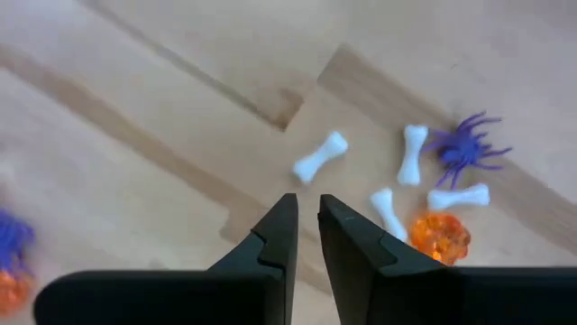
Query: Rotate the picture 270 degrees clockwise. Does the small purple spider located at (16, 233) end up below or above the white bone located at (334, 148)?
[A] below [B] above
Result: [A]
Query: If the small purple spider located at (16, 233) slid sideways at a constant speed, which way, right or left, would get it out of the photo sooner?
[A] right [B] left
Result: [B]
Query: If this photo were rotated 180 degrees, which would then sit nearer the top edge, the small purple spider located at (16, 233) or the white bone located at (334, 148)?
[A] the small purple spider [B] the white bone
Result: [A]
